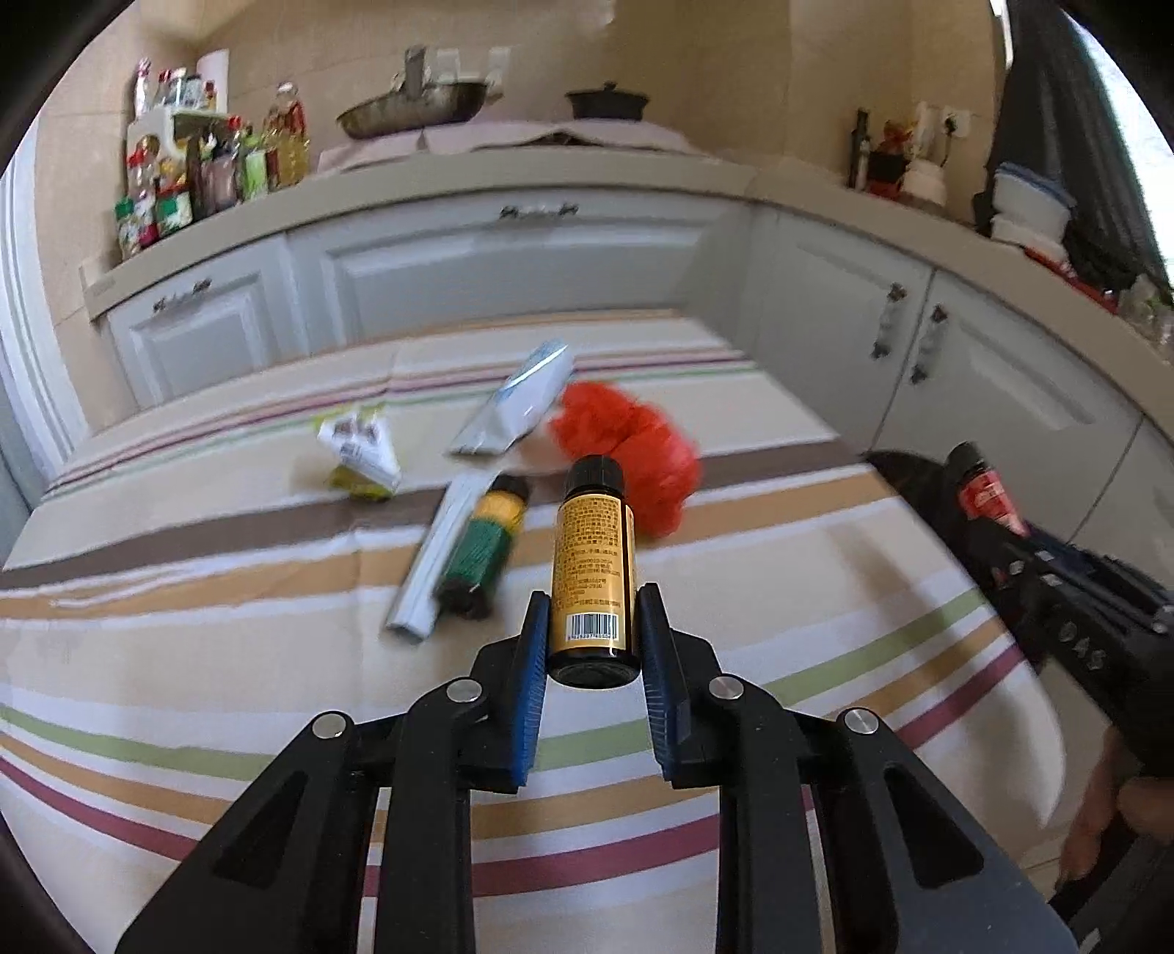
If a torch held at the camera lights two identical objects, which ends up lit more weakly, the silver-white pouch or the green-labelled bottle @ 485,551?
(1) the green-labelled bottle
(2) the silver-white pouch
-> (2) the silver-white pouch
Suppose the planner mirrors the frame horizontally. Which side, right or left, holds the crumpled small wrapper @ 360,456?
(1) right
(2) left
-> (1) right
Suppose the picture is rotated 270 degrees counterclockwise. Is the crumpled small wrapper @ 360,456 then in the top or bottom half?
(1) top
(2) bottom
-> (1) top
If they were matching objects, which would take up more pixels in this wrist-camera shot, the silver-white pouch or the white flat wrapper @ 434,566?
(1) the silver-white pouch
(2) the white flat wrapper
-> (2) the white flat wrapper
